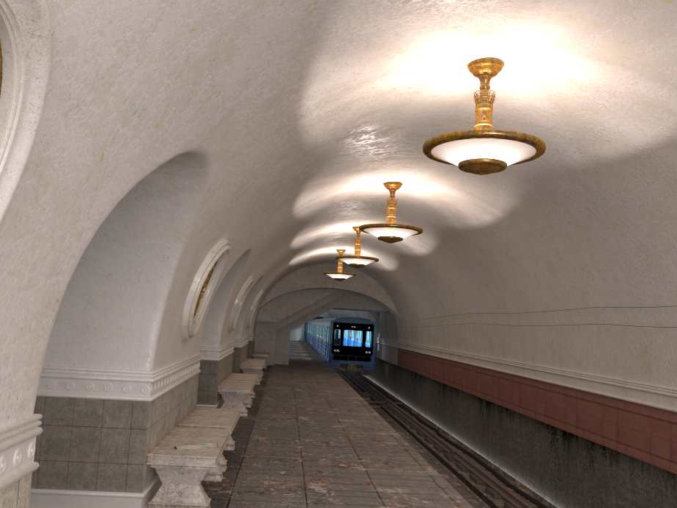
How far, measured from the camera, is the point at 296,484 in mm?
7034

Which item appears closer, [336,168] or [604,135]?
[604,135]

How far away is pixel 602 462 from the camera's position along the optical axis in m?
9.18

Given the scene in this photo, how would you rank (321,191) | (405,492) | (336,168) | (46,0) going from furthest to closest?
1. (321,191)
2. (336,168)
3. (405,492)
4. (46,0)

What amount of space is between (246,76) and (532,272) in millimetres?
7819

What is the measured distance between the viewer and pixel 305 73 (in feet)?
15.3

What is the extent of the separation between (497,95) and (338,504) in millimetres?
4231

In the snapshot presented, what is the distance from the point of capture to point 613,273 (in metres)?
8.26

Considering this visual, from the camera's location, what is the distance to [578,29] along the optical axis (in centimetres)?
483

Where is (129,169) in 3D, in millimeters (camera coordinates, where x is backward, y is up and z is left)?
(-3352, 435, 1080)

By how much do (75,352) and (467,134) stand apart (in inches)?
150

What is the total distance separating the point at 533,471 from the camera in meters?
11.6

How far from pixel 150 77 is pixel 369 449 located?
24.3 feet

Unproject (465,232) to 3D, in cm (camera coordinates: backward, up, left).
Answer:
(-1198, 40, -232)

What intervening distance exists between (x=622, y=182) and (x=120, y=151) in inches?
217

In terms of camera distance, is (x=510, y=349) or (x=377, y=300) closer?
(x=510, y=349)

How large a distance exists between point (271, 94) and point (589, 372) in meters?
6.98

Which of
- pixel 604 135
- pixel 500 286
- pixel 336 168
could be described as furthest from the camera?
pixel 500 286

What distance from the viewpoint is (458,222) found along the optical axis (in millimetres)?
11705

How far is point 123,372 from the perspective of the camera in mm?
5709

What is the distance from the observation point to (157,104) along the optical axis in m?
3.18

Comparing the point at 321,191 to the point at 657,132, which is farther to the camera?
the point at 321,191

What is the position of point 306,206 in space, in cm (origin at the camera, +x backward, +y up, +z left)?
(-1069, 78, 53)
